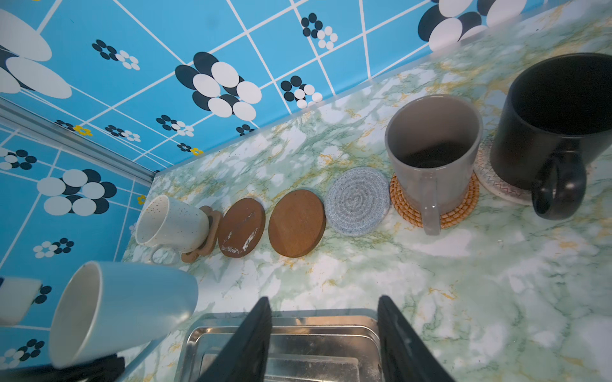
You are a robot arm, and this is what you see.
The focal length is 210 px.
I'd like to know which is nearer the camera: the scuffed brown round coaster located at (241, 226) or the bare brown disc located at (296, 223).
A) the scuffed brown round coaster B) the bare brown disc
B
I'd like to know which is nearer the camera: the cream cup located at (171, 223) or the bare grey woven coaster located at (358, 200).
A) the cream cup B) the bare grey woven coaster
B
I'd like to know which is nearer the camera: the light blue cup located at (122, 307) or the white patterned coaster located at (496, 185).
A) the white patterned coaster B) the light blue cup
B
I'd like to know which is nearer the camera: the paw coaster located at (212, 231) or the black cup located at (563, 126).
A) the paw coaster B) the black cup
B
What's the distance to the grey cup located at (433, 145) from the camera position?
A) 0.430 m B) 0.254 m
B
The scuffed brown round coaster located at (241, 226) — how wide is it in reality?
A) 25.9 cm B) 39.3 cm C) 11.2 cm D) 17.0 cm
C
